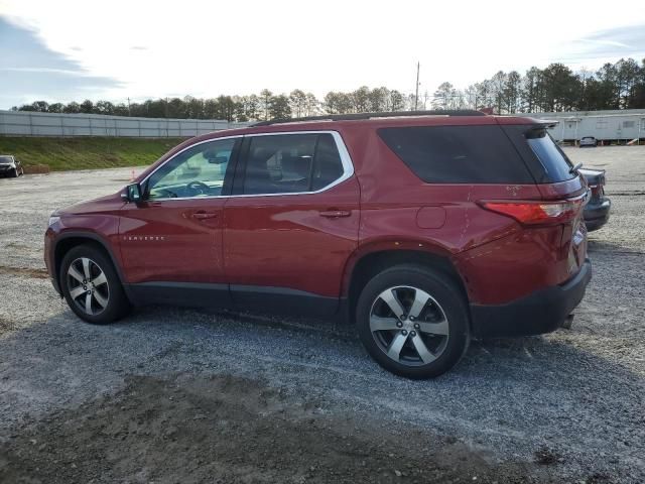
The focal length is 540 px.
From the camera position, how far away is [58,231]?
529 centimetres

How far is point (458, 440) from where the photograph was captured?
121 inches

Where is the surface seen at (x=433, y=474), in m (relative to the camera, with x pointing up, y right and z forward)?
(-1.20, 0.58, 2.78)

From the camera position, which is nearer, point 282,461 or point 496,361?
point 282,461

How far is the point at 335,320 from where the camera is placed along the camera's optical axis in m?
4.20

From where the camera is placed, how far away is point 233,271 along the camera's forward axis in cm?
446

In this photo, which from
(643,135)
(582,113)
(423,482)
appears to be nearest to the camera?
(423,482)

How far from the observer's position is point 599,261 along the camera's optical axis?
718 cm

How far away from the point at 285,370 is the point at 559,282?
6.67 feet

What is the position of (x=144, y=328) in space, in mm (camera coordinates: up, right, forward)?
(-818, -1689, 5113)

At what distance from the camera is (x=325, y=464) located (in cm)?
289

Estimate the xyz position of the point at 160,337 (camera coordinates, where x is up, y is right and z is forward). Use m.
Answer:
(-0.86, -1.45, 4.84)

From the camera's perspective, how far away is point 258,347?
4.53m

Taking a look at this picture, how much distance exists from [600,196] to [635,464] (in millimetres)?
5618

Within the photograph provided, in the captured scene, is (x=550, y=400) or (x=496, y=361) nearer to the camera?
(x=550, y=400)

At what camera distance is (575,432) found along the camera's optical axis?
3.11 metres

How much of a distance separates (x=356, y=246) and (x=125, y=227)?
233 cm

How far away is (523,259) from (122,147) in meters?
61.5

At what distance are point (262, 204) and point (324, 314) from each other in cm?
99

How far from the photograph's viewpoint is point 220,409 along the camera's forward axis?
3.50 metres

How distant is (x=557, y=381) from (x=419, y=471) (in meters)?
1.48

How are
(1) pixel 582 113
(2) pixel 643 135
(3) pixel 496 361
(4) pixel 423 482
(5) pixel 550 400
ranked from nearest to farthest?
(4) pixel 423 482
(5) pixel 550 400
(3) pixel 496 361
(2) pixel 643 135
(1) pixel 582 113
